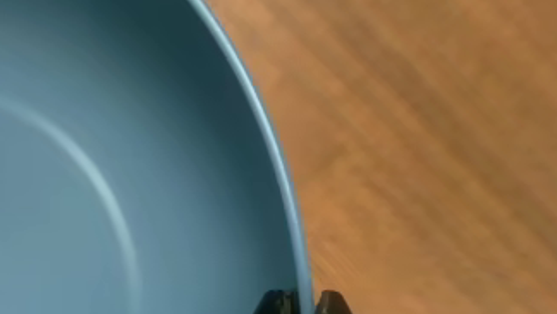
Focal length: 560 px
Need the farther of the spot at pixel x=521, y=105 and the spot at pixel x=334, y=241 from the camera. The spot at pixel x=521, y=105, I'd say.
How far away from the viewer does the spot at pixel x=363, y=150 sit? I'd estimate 20.5 centimetres.
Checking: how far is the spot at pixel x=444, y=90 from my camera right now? It's roughly 22.0 centimetres from the lens.
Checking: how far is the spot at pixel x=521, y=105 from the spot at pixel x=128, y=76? Around 17.1 centimetres.
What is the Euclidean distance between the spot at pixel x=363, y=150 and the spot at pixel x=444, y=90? Just about 4.5 centimetres.
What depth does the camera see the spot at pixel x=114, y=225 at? About 13.1 centimetres.
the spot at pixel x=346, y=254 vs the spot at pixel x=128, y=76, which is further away The spot at pixel x=346, y=254 sits farther back.
